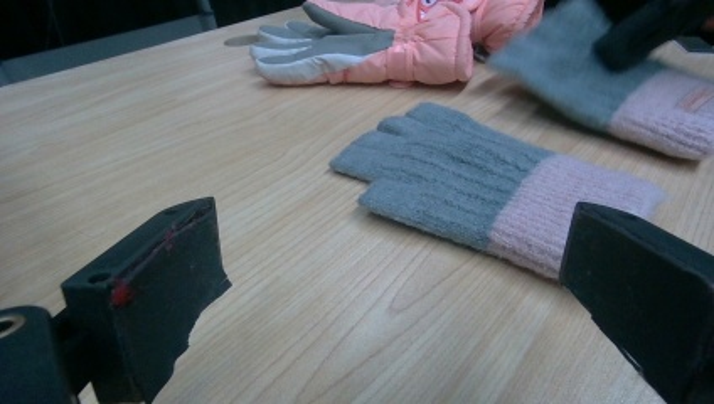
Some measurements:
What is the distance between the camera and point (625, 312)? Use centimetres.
7.1 centimetres
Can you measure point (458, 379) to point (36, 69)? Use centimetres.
161.6 centimetres
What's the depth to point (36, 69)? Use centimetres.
120.1 centimetres
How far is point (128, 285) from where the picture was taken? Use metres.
0.063 metres
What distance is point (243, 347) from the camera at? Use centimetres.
13.7 centimetres
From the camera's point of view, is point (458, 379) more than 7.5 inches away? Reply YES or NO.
NO
